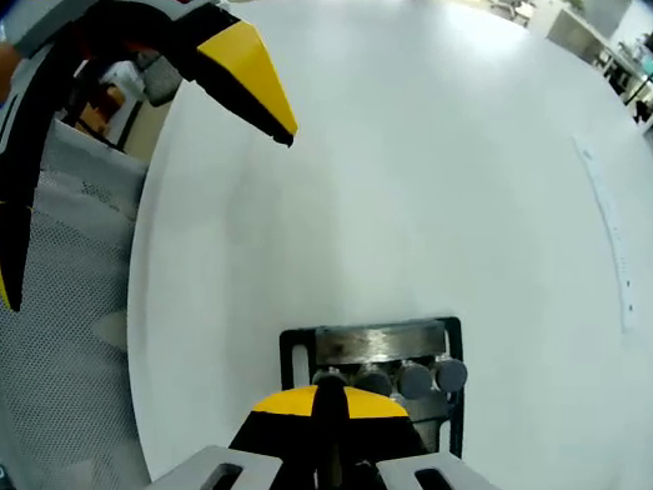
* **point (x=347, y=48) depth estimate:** 29 centimeters
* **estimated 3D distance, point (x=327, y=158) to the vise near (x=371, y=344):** 17 centimeters
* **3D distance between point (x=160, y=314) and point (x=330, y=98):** 28 centimeters
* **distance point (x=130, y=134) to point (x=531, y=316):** 195 centimeters
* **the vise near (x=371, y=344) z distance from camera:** 14 centimeters
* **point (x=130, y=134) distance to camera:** 125 centimeters
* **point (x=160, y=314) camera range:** 20 centimeters
